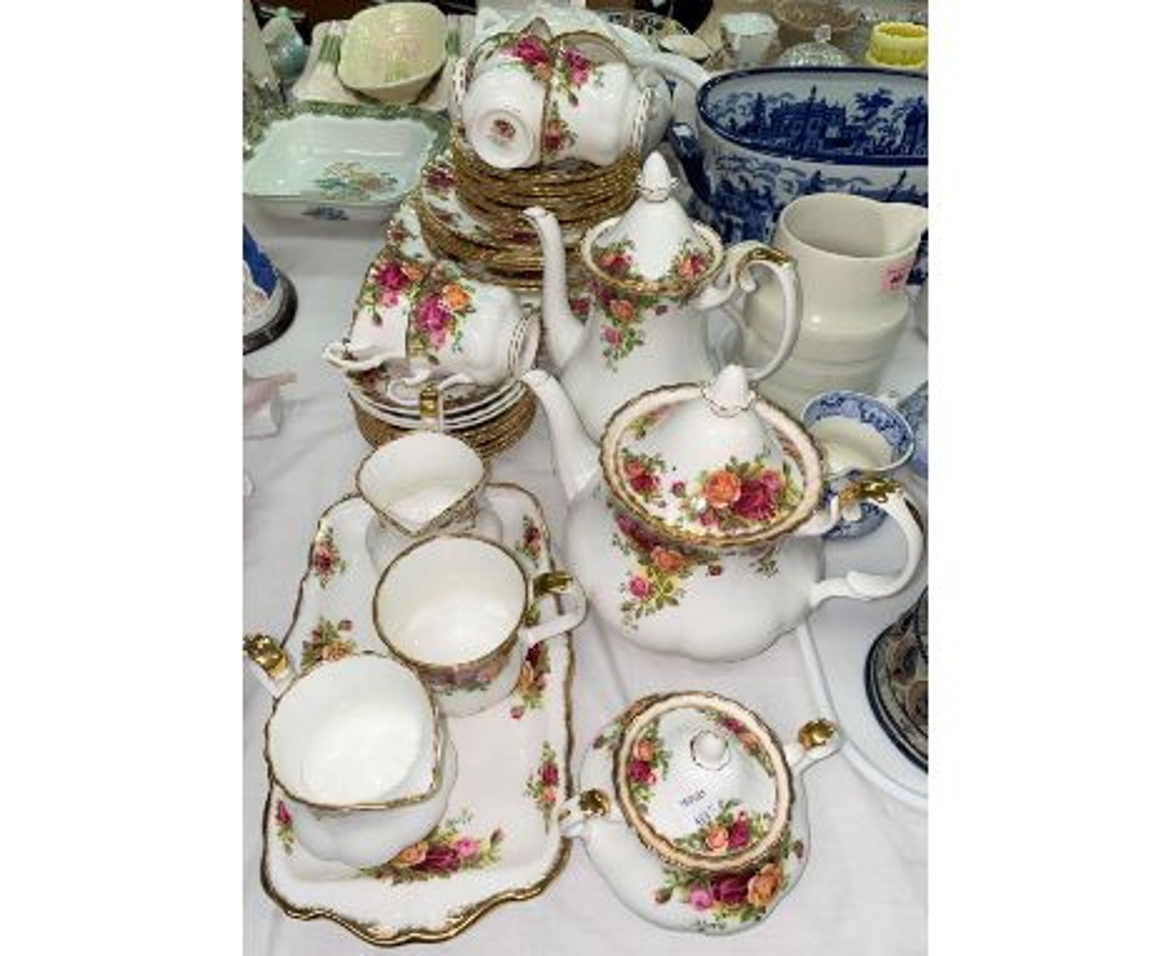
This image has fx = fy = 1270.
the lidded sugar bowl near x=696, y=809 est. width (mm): 134
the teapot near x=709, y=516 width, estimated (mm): 231
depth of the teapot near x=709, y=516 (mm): 751
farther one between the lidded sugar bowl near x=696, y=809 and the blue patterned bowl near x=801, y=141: blue patterned bowl
